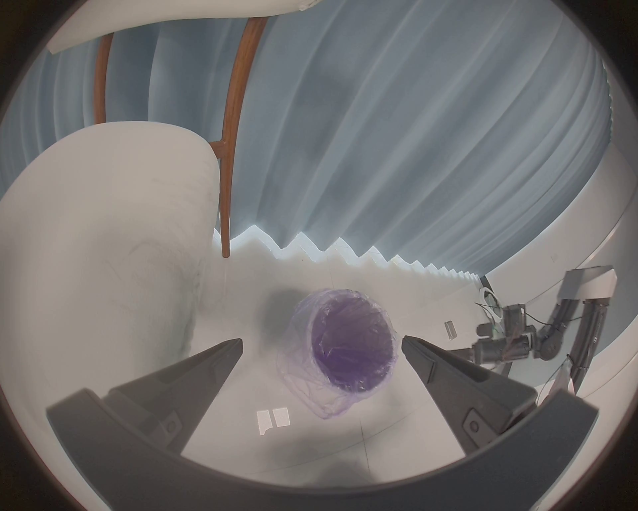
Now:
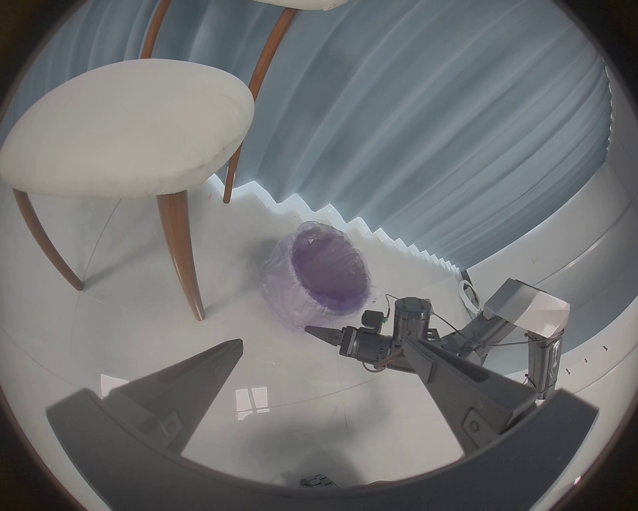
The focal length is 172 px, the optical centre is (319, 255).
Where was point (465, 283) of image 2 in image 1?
[485, 291]
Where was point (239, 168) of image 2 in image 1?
[234, 218]
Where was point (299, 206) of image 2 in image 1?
[306, 246]
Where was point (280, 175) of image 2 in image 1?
[281, 221]
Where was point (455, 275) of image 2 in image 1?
[474, 282]
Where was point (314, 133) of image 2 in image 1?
[314, 172]
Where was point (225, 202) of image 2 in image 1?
[225, 256]
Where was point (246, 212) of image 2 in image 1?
[249, 263]
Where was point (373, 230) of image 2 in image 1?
[388, 258]
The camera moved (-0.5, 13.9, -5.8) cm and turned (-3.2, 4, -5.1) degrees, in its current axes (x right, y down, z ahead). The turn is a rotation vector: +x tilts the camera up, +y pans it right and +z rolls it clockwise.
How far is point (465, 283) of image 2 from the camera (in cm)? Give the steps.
Match in image 1: (485, 291)
Lens distortion: too large to triangulate
Depth ≈ 169.7 cm
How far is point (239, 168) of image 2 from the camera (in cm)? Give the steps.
Match in image 1: (234, 218)
Lens distortion: too large to triangulate
Depth ≈ 55.0 cm
